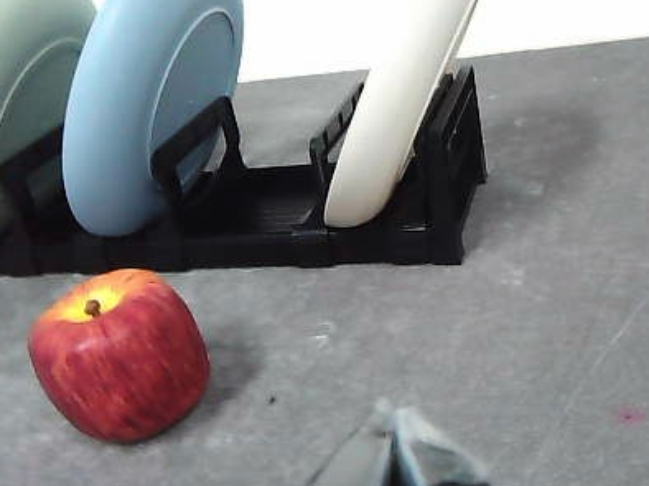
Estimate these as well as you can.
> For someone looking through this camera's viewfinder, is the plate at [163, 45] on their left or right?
left
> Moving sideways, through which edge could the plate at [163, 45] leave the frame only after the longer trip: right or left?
right
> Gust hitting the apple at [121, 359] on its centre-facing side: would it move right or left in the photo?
left
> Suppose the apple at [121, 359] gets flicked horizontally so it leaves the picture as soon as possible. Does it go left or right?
left
